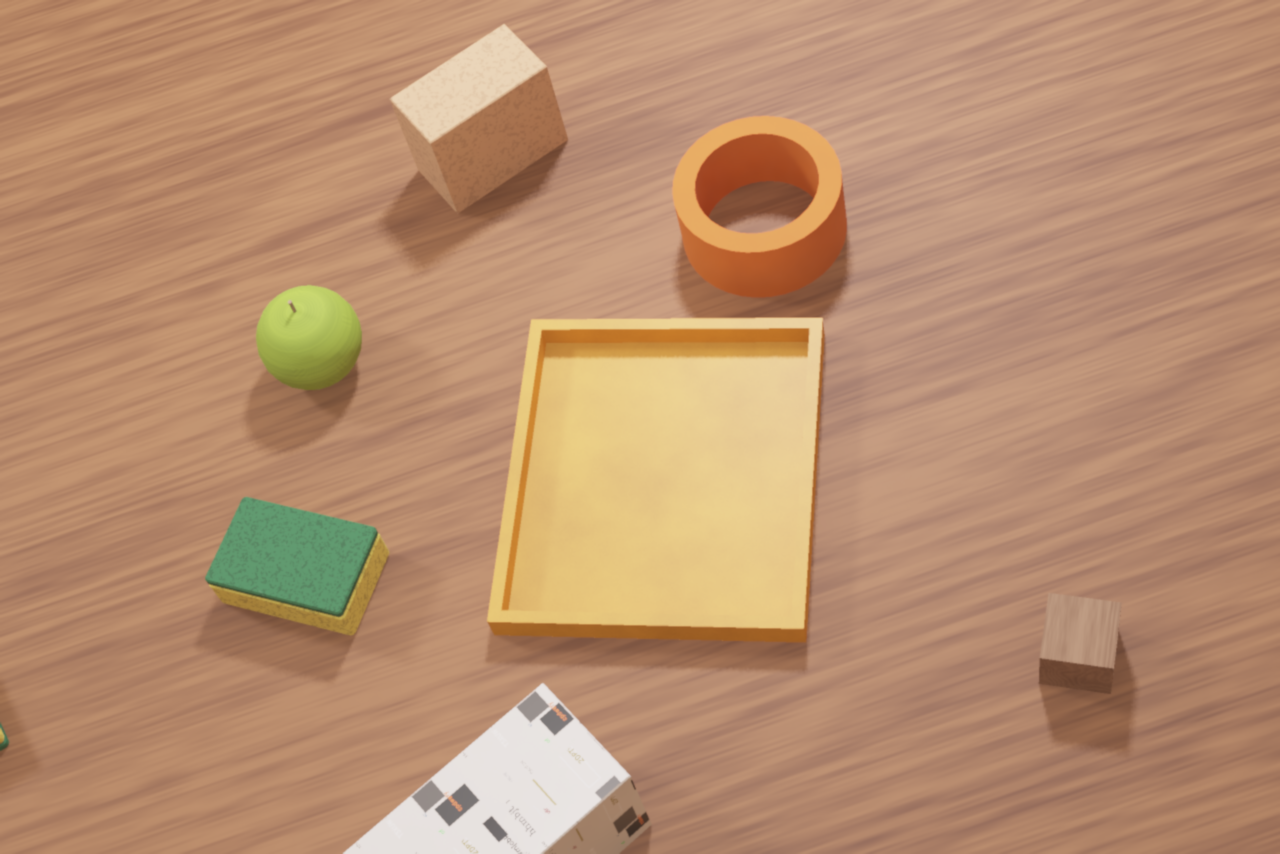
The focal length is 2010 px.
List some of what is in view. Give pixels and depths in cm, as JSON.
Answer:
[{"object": "box", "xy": [480, 118], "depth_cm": 125.7}, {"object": "tray", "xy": [662, 481], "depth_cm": 117.7}]

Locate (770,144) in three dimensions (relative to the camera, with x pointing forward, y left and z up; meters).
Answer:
(1.248, -0.081, 0.175)

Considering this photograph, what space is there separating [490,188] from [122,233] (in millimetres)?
252

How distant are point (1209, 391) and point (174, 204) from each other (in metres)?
0.68

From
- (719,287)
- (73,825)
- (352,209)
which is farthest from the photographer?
(352,209)

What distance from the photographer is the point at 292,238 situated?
1.32m

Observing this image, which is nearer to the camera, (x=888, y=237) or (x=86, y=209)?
(x=888, y=237)

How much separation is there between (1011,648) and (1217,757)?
4.76 inches

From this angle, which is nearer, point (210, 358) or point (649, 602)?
point (649, 602)

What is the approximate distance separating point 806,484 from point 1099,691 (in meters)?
0.20

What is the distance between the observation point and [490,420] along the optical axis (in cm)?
122.1

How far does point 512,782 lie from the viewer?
102.0 cm

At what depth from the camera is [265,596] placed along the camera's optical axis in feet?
3.77

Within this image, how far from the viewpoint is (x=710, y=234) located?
1207 mm

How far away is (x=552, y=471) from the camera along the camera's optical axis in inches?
46.94

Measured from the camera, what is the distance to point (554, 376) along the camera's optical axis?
1.23 metres

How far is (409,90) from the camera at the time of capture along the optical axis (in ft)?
4.16

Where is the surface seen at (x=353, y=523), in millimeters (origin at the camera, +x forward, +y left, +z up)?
(1162, 166, -56)
